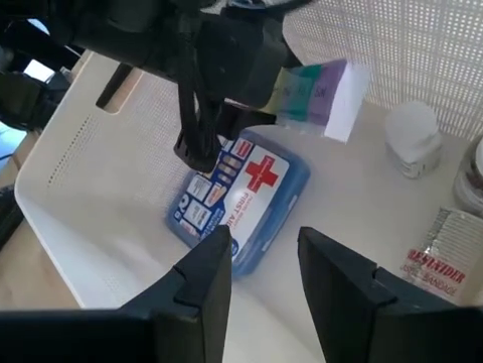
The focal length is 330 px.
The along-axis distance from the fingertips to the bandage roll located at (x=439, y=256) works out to 0.139 m.
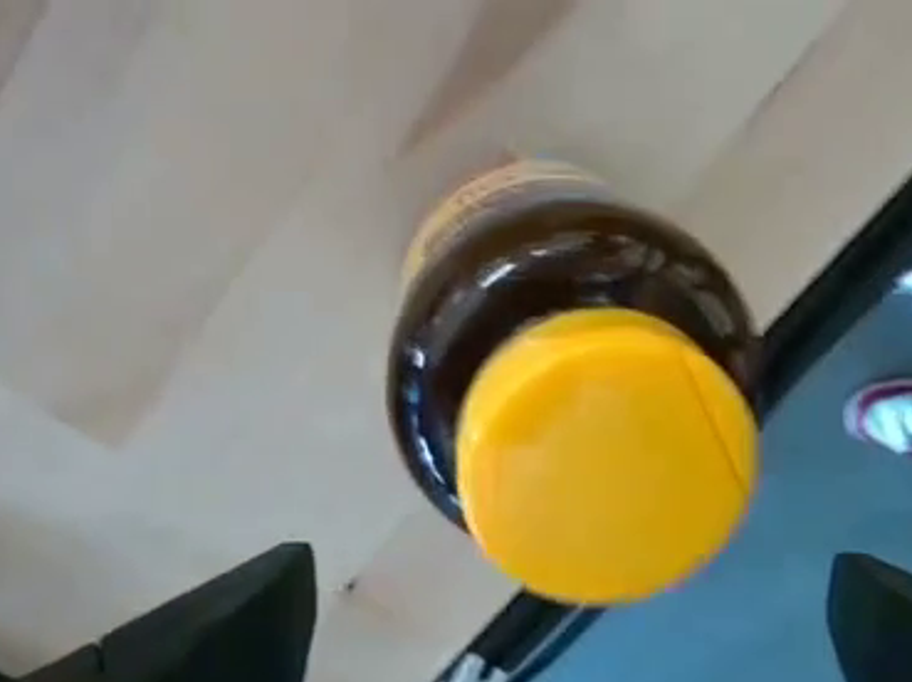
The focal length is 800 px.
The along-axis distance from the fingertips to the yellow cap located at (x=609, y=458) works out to 0.017 m.
